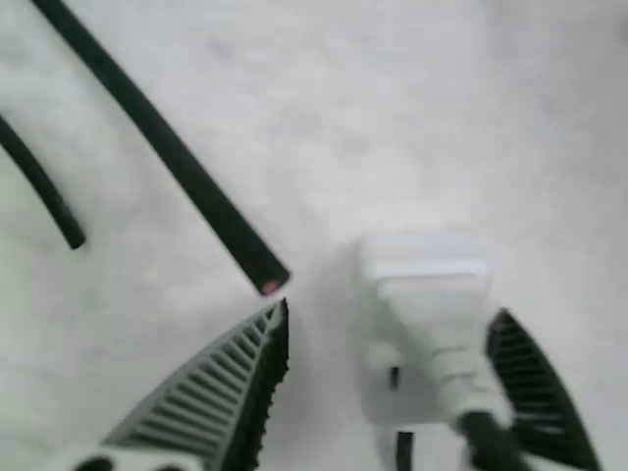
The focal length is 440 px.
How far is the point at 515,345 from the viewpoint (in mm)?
102

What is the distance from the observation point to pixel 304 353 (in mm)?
143

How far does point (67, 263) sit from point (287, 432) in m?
0.091

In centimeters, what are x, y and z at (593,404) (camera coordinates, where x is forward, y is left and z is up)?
(14.3, -9.0, -5.4)

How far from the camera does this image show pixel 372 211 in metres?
0.125

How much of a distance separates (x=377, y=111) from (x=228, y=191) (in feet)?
0.152

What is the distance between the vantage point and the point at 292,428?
0.153m

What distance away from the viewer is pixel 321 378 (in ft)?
0.478

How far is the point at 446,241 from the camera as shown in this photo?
12.4 centimetres

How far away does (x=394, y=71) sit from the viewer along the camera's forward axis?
0.365 feet

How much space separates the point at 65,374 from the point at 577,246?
16.7cm

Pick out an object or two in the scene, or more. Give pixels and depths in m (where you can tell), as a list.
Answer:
- white corded fitting [422,295]: 0.111 m
- black cable [263,278]

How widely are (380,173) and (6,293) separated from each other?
0.123 metres

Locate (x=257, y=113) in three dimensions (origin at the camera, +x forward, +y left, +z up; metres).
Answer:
(0.117, 0.015, 0.032)

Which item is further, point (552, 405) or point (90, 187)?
point (90, 187)

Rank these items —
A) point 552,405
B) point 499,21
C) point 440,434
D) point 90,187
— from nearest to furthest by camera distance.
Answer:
point 552,405 < point 499,21 < point 90,187 < point 440,434

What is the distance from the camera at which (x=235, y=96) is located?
0.379 ft

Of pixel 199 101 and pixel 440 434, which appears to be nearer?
pixel 199 101
